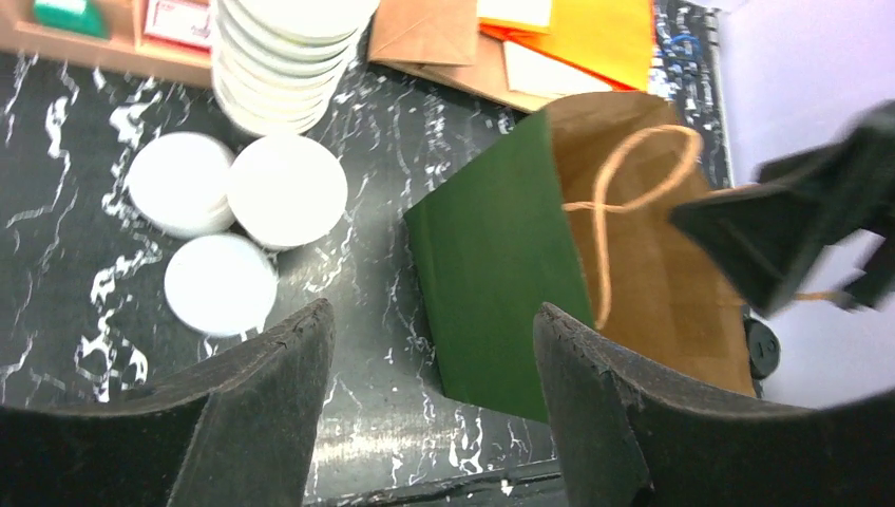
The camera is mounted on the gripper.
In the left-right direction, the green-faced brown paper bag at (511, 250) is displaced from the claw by 2 inches right.
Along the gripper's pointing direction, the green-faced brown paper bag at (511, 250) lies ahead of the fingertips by 5 inches.
